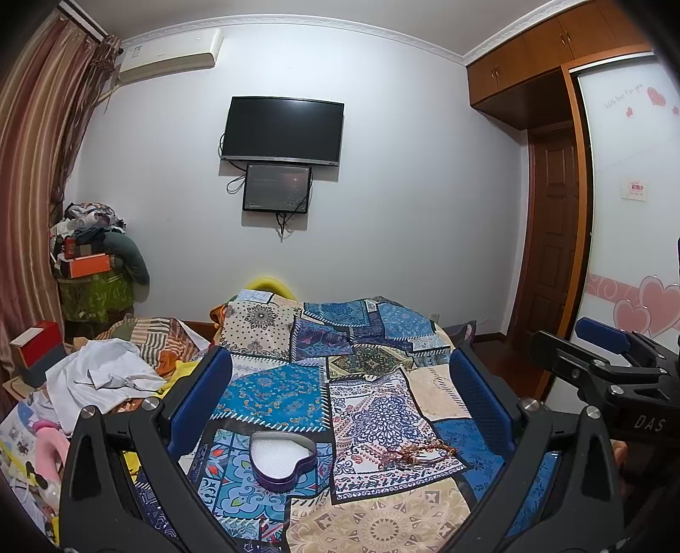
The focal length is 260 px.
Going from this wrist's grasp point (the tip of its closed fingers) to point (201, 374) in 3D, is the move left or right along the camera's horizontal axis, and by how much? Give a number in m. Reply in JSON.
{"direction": "left", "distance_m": 0.054}

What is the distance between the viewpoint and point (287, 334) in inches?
31.51

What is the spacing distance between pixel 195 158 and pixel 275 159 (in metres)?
0.557

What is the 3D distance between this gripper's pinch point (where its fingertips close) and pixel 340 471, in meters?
0.260

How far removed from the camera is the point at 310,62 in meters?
1.388

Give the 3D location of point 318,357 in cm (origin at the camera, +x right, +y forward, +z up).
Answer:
(-6.1, 67.5, -22.4)

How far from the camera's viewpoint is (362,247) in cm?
172.9

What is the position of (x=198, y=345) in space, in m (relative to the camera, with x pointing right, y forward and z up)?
(-0.618, 0.983, -0.309)

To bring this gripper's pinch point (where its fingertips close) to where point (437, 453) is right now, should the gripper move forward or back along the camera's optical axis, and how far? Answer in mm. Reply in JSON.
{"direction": "forward", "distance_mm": 159}

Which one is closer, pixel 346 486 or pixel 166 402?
pixel 166 402

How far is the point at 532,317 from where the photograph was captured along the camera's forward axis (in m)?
1.760

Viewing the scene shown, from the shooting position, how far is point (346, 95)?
1.491 meters

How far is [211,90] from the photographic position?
129.9 cm

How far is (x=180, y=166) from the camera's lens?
4.516 feet

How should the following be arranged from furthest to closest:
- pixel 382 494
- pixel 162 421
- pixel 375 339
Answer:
pixel 375 339 > pixel 382 494 > pixel 162 421

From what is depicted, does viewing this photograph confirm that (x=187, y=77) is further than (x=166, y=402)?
Yes

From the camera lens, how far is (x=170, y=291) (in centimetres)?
151.7

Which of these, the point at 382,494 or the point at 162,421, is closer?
the point at 162,421

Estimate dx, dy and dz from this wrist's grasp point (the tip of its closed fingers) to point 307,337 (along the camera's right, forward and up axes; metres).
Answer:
(-0.110, 0.706, -0.171)

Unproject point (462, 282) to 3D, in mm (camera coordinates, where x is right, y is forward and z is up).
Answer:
(977, 1945, -64)

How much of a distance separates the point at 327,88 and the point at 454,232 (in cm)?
140.1

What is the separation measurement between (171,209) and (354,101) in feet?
4.697

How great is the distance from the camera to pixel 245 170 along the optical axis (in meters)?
1.480

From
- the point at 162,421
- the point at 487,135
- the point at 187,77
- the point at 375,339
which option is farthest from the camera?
the point at 487,135

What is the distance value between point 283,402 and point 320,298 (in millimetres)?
1302

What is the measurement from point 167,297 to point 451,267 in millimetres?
2108

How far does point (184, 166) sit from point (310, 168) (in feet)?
2.782
